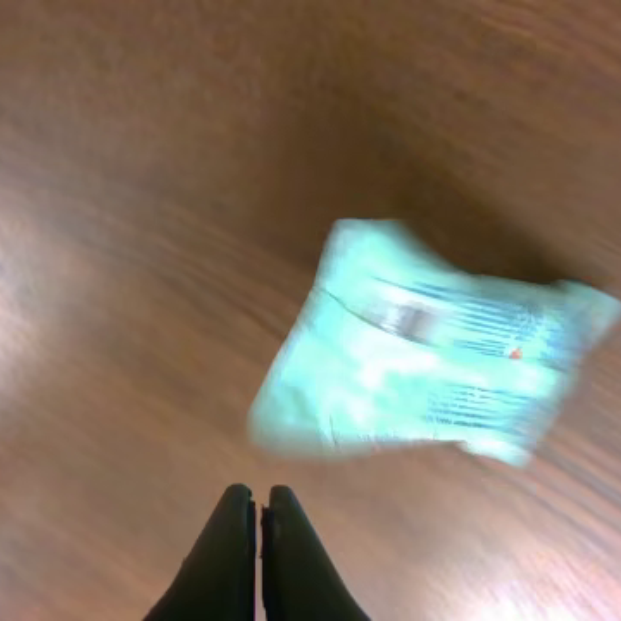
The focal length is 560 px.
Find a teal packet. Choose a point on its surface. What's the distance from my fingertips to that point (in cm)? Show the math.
Where the fingertips would meet: pixel (254, 513), depth: about 9.5 cm
Teal packet: pixel (430, 356), depth: about 23.7 cm
Ahead = object depth - fingertip depth = 23.7 - 9.5 = 14.2 cm
Right of the fingertips: about 7.4 cm
Down from the fingertips: about -1.5 cm
Total distance = sqrt(ahead^2 + right^2 + down^2) = sqrt(14.2^2 + 7.4^2 + (-1.5)^2) = 16.1 cm
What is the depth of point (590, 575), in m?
0.24
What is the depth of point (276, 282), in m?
0.26
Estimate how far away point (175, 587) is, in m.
0.06
